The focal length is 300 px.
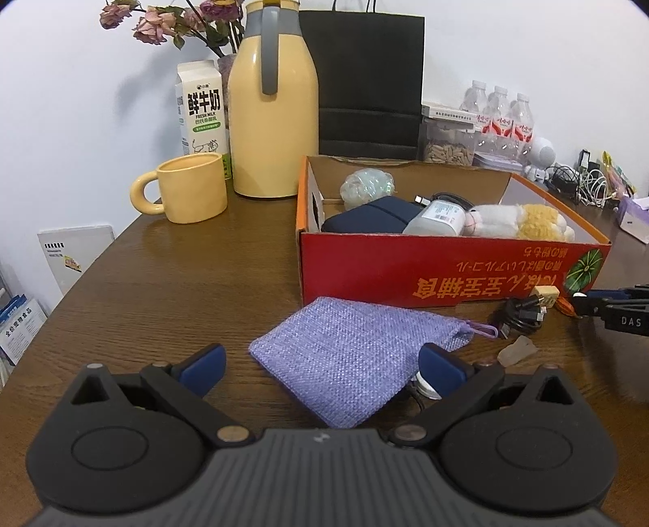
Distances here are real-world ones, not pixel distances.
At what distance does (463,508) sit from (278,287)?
9.48 inches

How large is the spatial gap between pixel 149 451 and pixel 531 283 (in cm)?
29.4

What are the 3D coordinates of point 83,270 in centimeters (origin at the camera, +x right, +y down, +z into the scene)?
(-83.8, 0.0, 81.8)

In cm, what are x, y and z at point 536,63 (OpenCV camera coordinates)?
(53.1, -51.6, 47.0)

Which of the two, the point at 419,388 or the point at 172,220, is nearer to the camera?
the point at 419,388

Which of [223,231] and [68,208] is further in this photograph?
[68,208]

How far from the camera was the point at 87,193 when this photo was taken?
0.68 metres

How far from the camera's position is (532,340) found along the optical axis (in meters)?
0.20

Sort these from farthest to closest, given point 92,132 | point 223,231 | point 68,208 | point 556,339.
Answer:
1. point 68,208
2. point 92,132
3. point 223,231
4. point 556,339

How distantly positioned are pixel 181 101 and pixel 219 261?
33.1cm

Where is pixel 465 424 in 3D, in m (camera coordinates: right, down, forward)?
(0.033, 0.035, 0.058)

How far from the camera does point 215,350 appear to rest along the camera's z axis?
0.13m

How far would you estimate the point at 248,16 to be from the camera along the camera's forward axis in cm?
30.9

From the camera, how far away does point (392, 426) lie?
157 mm

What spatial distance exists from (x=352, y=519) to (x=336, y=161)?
0.40 m

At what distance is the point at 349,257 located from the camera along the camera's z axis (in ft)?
0.68

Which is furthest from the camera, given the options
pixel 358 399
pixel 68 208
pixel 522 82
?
pixel 68 208

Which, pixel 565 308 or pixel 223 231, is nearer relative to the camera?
pixel 565 308

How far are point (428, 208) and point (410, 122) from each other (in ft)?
1.08

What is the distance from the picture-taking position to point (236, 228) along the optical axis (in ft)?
1.18

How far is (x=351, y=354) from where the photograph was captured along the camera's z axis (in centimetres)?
17.5

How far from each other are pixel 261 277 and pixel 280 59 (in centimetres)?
29.5

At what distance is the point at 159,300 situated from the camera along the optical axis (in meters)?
0.25
